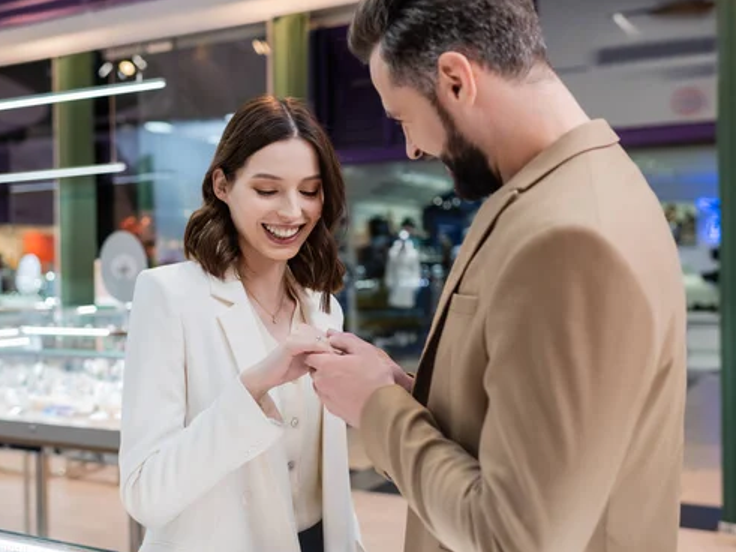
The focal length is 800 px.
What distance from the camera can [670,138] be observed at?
18.7 feet

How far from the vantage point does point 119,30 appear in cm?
611

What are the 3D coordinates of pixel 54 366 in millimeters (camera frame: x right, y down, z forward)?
(-1532, 443, 3893)

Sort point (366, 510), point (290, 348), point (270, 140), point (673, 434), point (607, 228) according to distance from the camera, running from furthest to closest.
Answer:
point (366, 510) → point (270, 140) → point (290, 348) → point (673, 434) → point (607, 228)

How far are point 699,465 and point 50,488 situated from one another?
13.5 ft

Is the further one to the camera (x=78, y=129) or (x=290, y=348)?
(x=78, y=129)

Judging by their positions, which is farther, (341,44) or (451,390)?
(341,44)

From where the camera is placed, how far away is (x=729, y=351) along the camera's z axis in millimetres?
4497

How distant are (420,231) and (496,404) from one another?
20.4ft

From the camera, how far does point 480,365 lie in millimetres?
829

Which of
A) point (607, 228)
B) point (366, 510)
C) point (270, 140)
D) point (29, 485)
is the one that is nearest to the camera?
point (607, 228)

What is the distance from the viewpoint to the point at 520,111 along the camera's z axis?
0.90 metres

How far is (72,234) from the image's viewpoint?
6.69m

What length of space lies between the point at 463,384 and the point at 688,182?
21.0 feet

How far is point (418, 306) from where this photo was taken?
700 centimetres

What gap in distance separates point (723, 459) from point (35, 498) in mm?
3721

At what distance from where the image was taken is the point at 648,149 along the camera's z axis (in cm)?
601

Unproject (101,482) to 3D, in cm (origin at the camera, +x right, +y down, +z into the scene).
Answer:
(-125, 96, 372)

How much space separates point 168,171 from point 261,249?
527 centimetres

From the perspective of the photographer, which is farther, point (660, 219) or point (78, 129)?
point (78, 129)

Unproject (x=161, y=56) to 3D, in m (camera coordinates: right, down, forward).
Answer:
(-1.66, -1.77, 6.39)

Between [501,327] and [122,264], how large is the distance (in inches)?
229

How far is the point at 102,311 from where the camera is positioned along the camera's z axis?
176 inches
